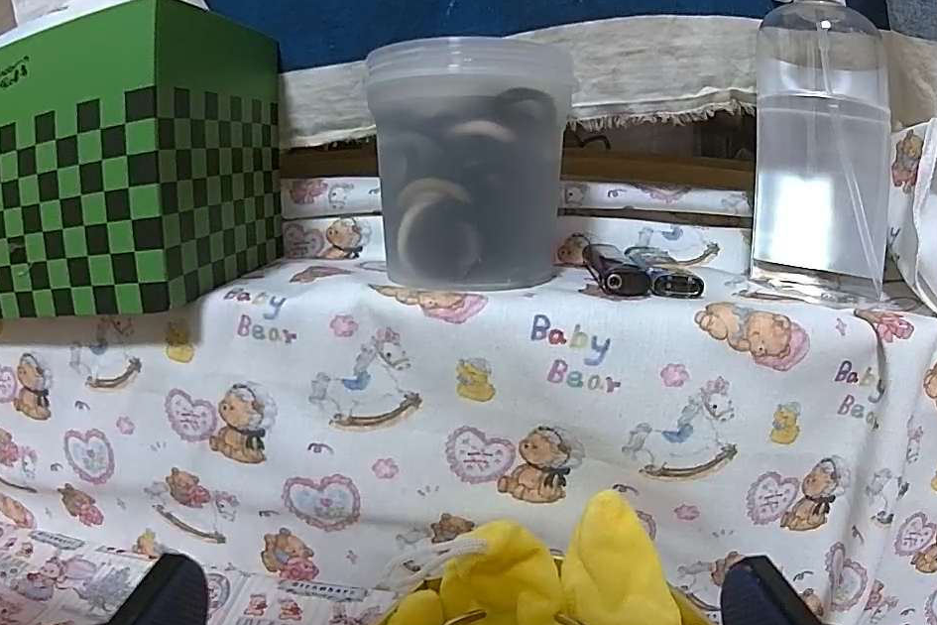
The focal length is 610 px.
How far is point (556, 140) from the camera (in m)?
0.246
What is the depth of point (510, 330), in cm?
23.1
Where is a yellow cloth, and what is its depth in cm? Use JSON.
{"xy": [611, 583], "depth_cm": 21.4}
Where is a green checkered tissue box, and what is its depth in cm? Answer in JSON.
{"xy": [99, 163], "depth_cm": 20.3}
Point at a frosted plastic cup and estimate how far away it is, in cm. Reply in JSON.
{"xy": [468, 113], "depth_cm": 22.5}
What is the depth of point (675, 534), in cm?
25.2
